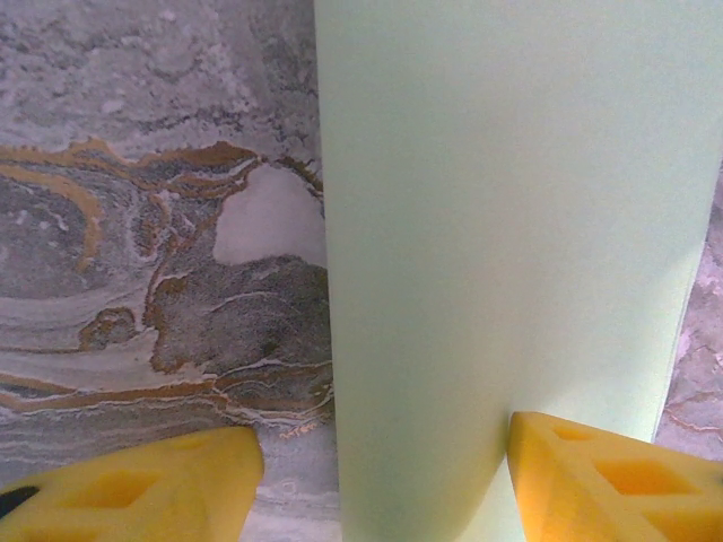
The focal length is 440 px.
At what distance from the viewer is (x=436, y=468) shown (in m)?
0.099

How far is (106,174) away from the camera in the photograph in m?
0.068

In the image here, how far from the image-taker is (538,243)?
3.50 inches

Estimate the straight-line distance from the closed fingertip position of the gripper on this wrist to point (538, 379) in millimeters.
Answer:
40

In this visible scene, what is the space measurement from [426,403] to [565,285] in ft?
0.127

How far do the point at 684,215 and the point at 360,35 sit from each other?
0.262 feet

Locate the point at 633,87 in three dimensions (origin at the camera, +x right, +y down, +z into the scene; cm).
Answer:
(5.0, -3.5, 8.3)

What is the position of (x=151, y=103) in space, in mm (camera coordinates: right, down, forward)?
(-32, -25, 66)

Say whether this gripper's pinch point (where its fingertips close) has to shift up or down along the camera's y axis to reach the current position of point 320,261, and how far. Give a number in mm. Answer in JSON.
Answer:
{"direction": "up", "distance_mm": 37}

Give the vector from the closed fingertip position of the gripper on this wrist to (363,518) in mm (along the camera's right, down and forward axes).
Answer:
(-2, 22, 9)

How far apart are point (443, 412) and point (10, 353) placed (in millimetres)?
80

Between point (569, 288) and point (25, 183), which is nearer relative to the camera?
point (25, 183)

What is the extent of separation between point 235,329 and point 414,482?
0.054m

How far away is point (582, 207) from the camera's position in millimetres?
89

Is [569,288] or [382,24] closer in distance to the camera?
[382,24]

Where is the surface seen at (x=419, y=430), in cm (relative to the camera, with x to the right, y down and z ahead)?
(1.1, 3.4, 9.4)

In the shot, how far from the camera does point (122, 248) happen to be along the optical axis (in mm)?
72

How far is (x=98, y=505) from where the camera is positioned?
6.6 cm

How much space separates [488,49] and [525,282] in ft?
0.148

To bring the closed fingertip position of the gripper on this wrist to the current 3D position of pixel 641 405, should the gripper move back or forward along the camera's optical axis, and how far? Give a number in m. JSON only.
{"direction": "forward", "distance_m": 0.020}

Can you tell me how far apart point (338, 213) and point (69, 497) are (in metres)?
0.059

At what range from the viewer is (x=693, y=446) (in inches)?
4.96

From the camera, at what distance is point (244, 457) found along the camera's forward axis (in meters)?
0.091

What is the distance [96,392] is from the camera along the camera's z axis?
0.079 meters
